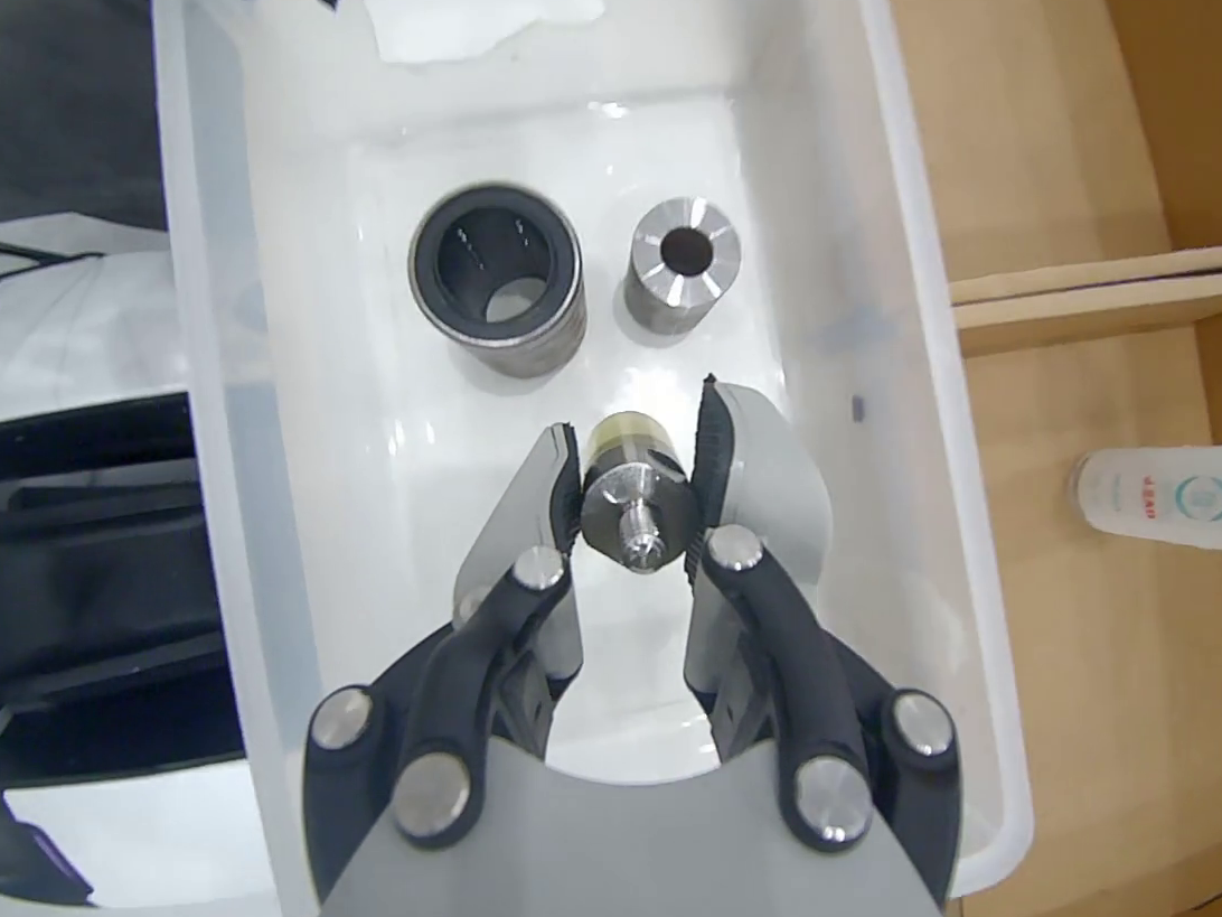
Q1. Which should a helper touch first if told to work through the objects from left to right in this photo, the slotted silver collet at (x=683, y=268) or the black-lined linear bearing at (x=494, y=280)?
A1. The black-lined linear bearing.

Q2. Sweeping the slotted silver collet at (x=683, y=268) farther from the black-lined linear bearing at (x=494, y=280): fingers go on which side of the slotted silver collet at (x=683, y=268), right or left, in the camera view?
A2. Left.

